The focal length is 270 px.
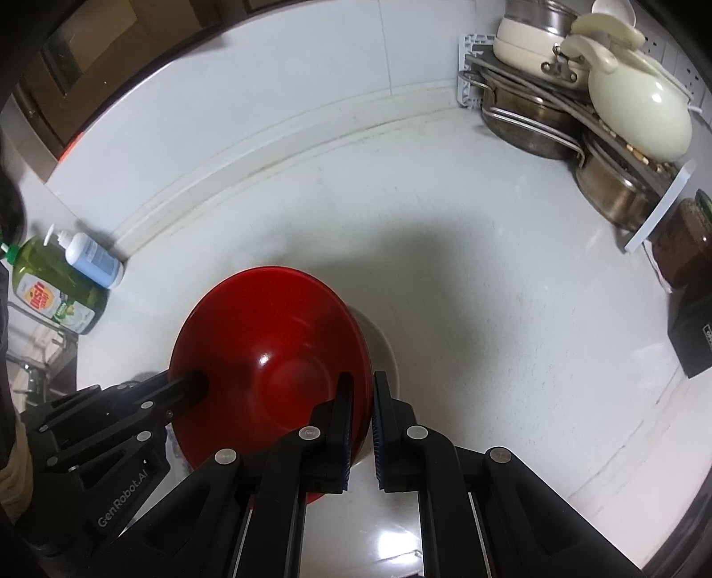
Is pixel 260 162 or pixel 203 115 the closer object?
pixel 203 115

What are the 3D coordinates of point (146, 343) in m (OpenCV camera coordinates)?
(-0.294, 0.052, 0.290)

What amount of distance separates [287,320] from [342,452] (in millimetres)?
92

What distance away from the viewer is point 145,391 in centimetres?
10.7

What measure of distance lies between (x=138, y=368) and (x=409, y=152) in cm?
49.3

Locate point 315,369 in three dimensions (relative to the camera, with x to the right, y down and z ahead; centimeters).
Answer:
(-2.6, 3.8, 15.8)

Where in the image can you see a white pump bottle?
[91,260]

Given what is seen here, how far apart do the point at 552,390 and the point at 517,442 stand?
0.194 feet

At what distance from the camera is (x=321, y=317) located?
0.462 feet

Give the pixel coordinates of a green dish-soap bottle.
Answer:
(48, 288)

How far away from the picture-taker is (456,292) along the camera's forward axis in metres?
0.25

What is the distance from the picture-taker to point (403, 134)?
0.37 m

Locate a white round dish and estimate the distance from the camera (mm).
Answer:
[378, 346], 227 mm

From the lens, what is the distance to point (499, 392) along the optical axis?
0.21 meters

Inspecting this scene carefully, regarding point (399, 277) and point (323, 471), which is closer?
point (323, 471)

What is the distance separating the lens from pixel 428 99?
0.37 m

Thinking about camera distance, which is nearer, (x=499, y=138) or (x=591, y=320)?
(x=591, y=320)

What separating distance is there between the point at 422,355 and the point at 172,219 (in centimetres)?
44.5

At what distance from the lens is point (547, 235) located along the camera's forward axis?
264mm

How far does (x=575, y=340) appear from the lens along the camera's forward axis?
0.695 ft
